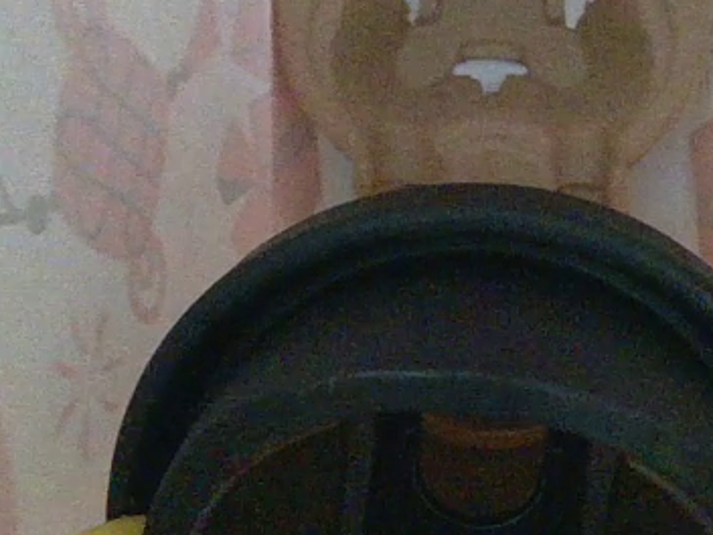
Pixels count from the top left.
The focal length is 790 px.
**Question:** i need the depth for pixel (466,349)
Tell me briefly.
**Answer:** 6.9 cm from the camera.

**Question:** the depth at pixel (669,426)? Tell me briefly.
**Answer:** I'd estimate 6.4 cm.

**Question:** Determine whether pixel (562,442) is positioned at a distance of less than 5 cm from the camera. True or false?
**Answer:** false

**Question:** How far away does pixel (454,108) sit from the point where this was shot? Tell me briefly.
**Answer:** 21.6 cm from the camera.

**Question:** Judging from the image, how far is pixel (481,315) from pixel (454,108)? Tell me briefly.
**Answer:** Close to 15.1 cm.

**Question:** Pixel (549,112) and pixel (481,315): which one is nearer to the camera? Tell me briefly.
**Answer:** Pixel (481,315) is in front.

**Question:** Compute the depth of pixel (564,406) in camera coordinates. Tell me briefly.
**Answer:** It's roughly 6.5 cm from the lens.

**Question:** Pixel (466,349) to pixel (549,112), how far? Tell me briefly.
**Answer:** Approximately 15.8 cm.

